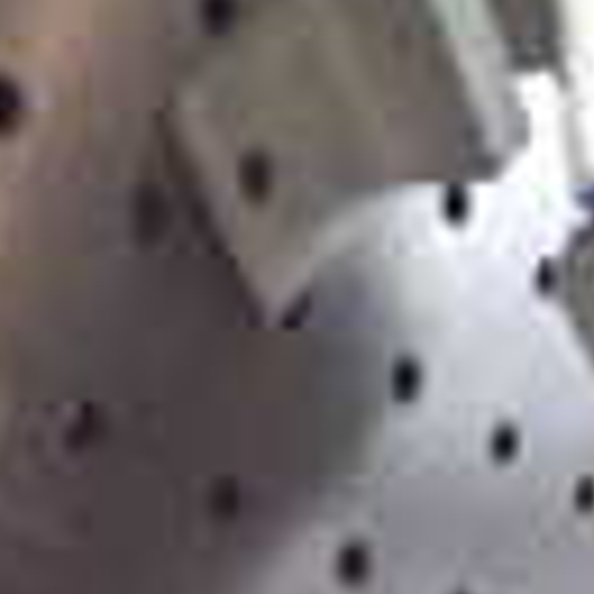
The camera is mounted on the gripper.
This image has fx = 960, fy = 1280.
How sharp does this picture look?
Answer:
Blurry and low-resolution
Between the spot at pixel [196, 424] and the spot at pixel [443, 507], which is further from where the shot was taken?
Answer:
spot at pixel [443, 507]
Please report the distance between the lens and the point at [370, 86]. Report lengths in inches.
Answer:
5.6
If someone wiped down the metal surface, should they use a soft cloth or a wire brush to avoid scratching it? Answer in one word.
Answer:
Cloth
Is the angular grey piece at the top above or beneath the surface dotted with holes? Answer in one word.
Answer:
Above
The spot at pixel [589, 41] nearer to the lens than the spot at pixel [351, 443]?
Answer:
Yes
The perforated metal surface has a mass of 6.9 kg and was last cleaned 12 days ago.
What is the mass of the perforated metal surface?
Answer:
6.9 kg
